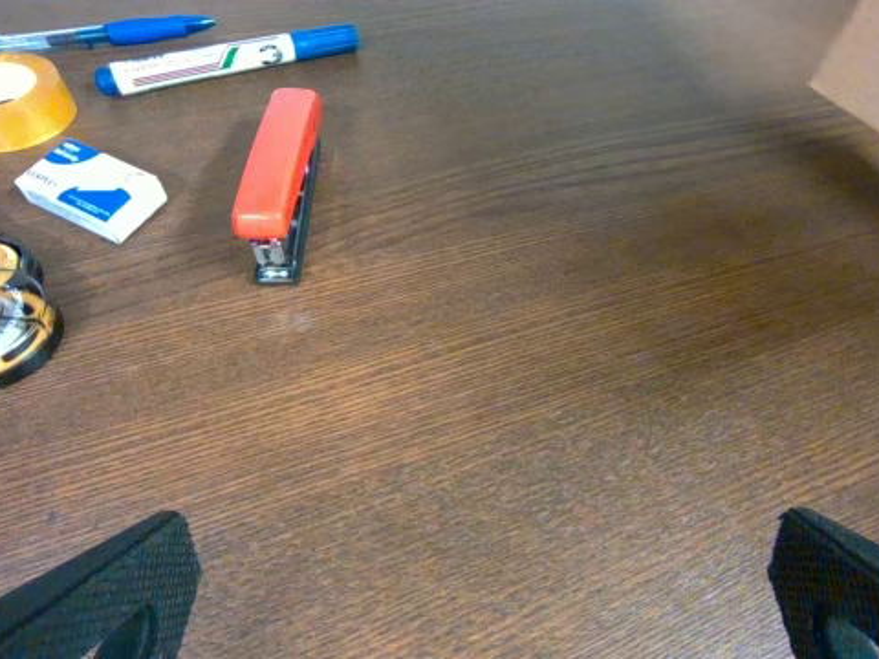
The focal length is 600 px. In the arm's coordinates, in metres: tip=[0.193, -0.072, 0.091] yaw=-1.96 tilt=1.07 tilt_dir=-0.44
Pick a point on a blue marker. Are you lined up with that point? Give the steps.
Blue marker: pixel (134, 75)
Where the gripper would land, going straight down: (456, 638)
Gap right in the picture ≈ -0.175 m
Gap up in the picture ≈ 0.251 m
Picture right, in the arm's axes = (cos(yaw), sin(yaw)) = (cos(-1.96), sin(-1.96)) = (-0.379, -0.925)
Picture up, in the arm's axes = (-sin(yaw), cos(yaw)) = (0.925, -0.379)
Move = gap right * picture right + gap up * picture up = -0.175 * (-0.379, -0.925) + 0.251 * (0.925, -0.379) = (0.298, 0.067) m
Target = tip + move = (0.193, -0.072) + (0.298, 0.067) = (0.491, -0.005) m
Distance to move = sqrt(0.298^2 + 0.067^2) = 0.305 m
Lined up (within 0.02 m)? 0.305 >= 0.02, so no
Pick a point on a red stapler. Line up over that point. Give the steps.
Red stapler: pixel (273, 202)
Where the gripper would land, going straight down: (456, 638)
Gap right in the picture ≈ -0.075 m
Gap up in the picture ≈ 0.139 m
Picture right, in the arm's axes = (cos(yaw), sin(yaw)) = (cos(-1.96), sin(-1.96)) = (-0.379, -0.925)
Picture up, in the arm's axes = (-sin(yaw), cos(yaw)) = (0.925, -0.379)
Move = gap right * picture right + gap up * picture up = -0.075 * (-0.379, -0.925) + 0.139 * (0.925, -0.379) = (0.157, 0.017) m
Target = tip + move = (0.193, -0.072) + (0.157, 0.017) = (0.350, -0.055) m
Distance to move = sqrt(0.157^2 + 0.017^2) = 0.158 m
Lined up before the move (within 0.02 m)? 0.158 >= 0.02, so no
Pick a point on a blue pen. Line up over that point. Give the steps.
Blue pen: pixel (138, 30)
Where the gripper would land, going straight down: (456, 638)
Gap right in the picture ≈ -0.192 m
Gap up in the picture ≈ 0.299 m
Picture right, in the arm's axes = (cos(yaw), sin(yaw)) = (cos(-1.96), sin(-1.96)) = (-0.379, -0.925)
Picture up, in the arm's axes = (-sin(yaw), cos(yaw)) = (0.925, -0.379)
Move = gap right * picture right + gap up * picture up = -0.192 * (-0.379, -0.925) + 0.299 * (0.925, -0.379) = (0.349, 0.064) m
Target = tip + move = (0.193, -0.072) + (0.349, 0.064) = (0.542, -0.008) m
Distance to move = sqrt(0.349^2 + 0.064^2) = 0.355 m
Lined up before the move (within 0.02 m)? 0.355 >= 0.02, so no
